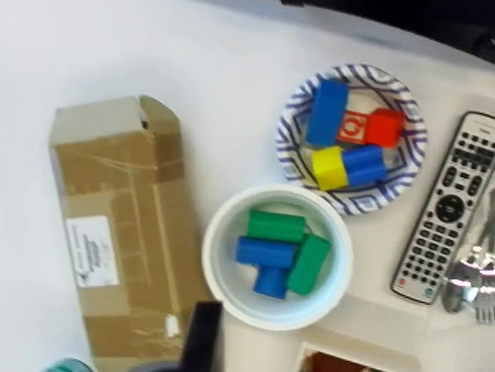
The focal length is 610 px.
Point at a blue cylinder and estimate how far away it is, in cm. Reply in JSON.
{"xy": [262, 252], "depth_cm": 65.5}
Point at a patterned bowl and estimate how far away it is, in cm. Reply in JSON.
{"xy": [376, 88], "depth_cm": 62.9}
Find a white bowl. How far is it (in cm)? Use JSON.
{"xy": [276, 314], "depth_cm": 65.0}
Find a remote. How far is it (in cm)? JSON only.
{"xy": [483, 131], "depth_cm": 62.7}
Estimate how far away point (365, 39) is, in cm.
63.4
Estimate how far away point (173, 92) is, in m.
0.667
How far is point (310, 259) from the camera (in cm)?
64.9
